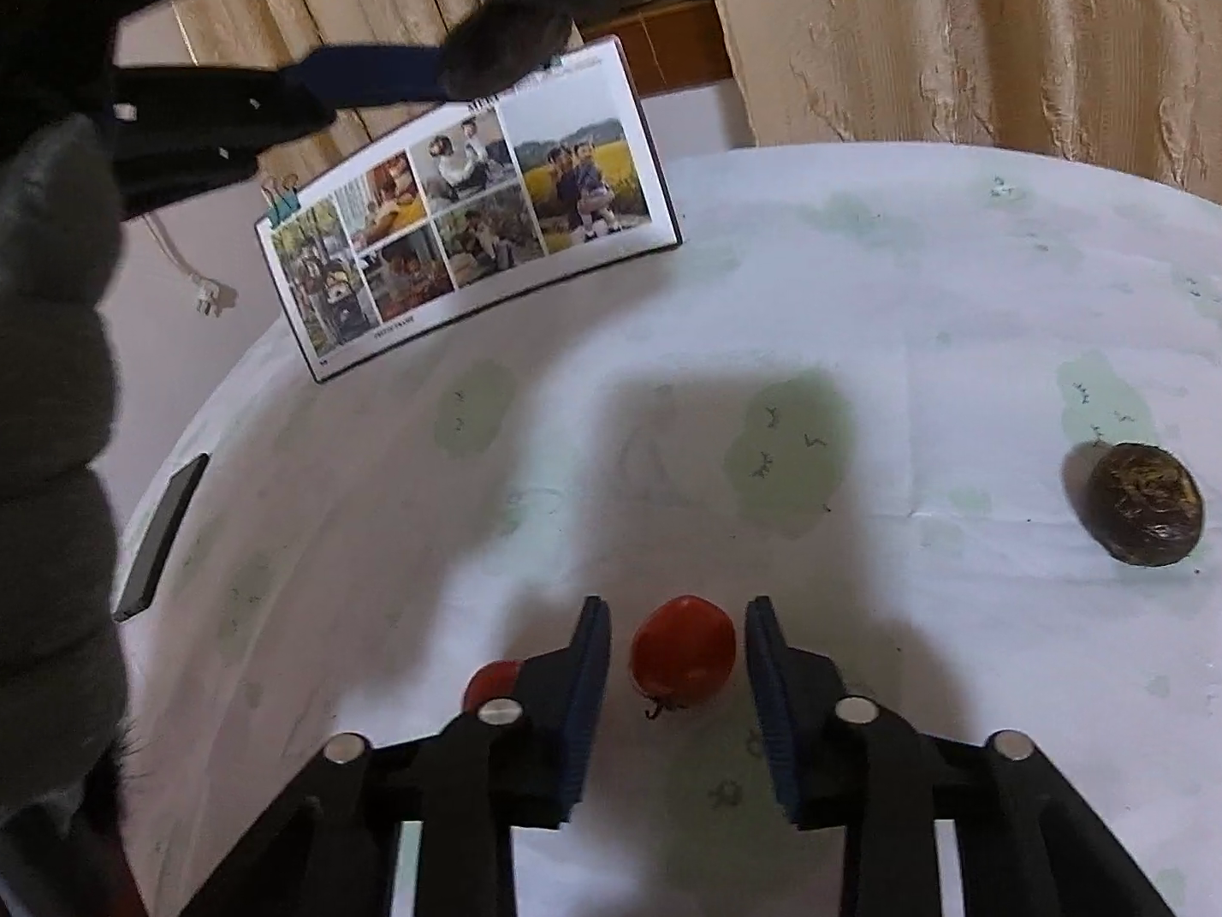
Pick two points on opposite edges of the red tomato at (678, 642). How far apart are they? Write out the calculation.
Real size ≈ 2.5 cm
Edge pixels: (663, 605), (704, 701)
Size in pixels = √((704 - 663)² + (701 - 605)²) = 104 px
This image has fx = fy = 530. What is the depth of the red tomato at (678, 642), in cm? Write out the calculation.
Distance = focal length · real size / size in pixels = 530 · 2.5 / 104 = 12.7 cm
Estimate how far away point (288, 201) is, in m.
0.26
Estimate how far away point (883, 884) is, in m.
0.04
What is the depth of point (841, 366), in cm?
19.5
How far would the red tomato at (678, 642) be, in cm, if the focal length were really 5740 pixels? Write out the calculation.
Distance = focal length · real size / size in pixels = 5740 · 2.5 / 104 = 138.0 cm
